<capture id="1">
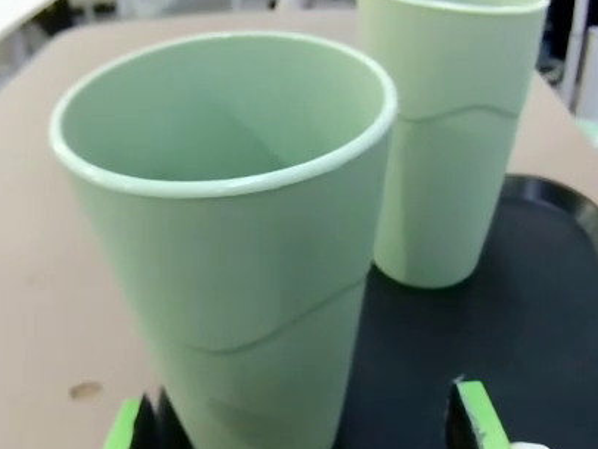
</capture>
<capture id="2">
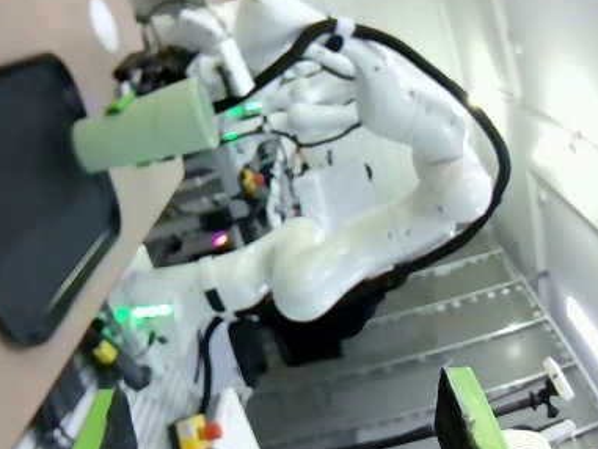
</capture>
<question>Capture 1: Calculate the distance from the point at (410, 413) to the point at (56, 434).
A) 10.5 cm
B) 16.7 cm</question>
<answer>B</answer>
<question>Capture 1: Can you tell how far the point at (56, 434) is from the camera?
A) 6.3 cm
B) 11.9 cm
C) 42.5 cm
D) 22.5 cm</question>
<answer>D</answer>
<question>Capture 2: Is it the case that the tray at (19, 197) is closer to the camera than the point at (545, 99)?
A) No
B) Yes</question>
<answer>B</answer>
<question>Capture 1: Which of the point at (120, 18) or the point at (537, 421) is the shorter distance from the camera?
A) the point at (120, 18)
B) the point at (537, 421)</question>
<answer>B</answer>
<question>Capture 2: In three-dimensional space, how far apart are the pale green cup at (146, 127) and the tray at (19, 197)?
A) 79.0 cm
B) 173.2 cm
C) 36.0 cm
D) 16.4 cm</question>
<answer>D</answer>
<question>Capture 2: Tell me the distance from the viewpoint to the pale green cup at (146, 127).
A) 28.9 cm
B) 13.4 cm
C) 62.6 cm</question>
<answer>C</answer>
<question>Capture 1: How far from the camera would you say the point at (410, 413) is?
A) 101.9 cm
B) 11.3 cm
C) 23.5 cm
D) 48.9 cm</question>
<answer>C</answer>
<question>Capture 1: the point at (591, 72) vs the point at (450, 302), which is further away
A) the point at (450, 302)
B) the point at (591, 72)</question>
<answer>B</answer>
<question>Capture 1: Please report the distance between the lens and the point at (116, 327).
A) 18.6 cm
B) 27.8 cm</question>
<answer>B</answer>
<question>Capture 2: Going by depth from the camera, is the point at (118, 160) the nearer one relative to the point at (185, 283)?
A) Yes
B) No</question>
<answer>A</answer>
